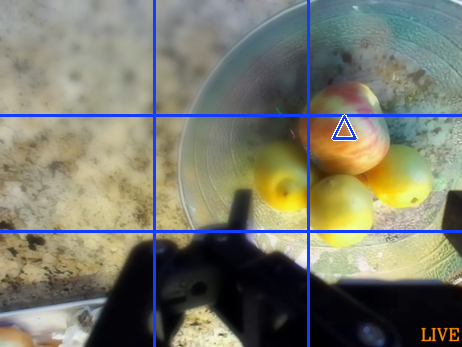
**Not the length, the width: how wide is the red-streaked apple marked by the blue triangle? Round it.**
7 cm

